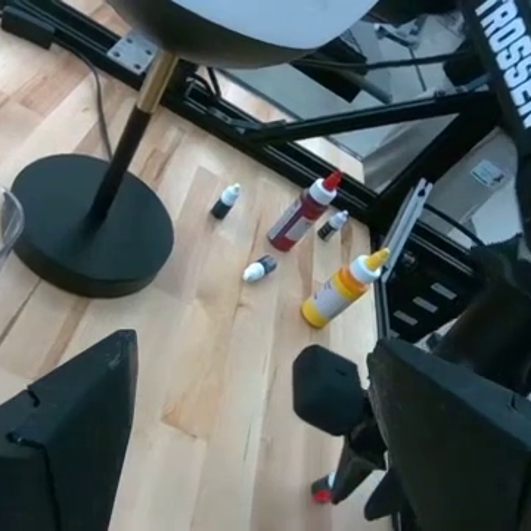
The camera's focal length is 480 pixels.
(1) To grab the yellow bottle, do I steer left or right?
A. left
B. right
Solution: B
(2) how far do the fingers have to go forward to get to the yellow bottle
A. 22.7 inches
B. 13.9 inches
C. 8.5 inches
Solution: B
